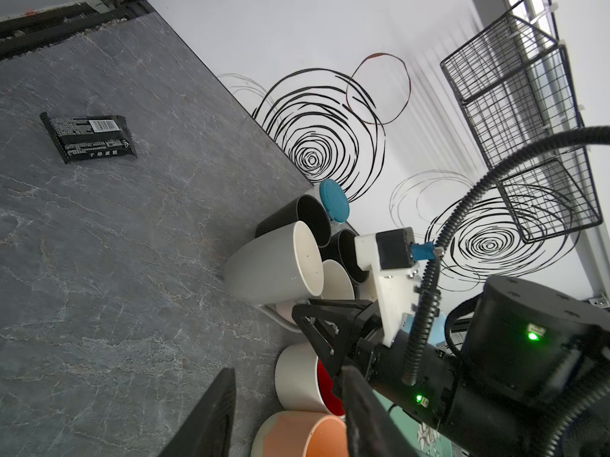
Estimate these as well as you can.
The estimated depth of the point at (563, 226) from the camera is 61.3 centimeters.
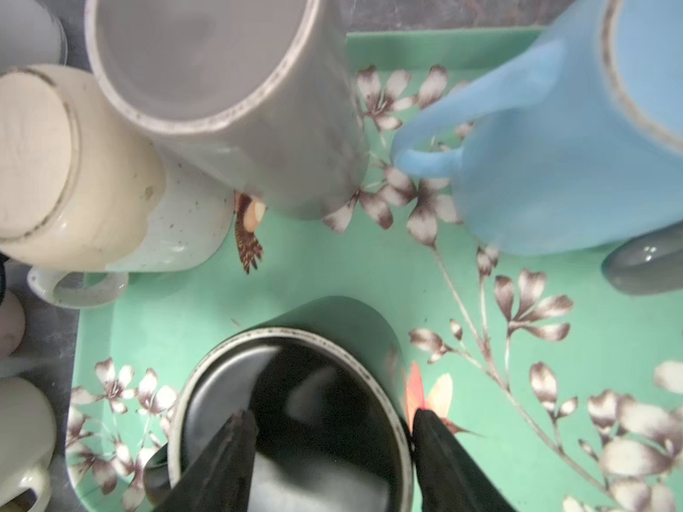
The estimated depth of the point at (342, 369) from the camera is 9.1 centimeters.
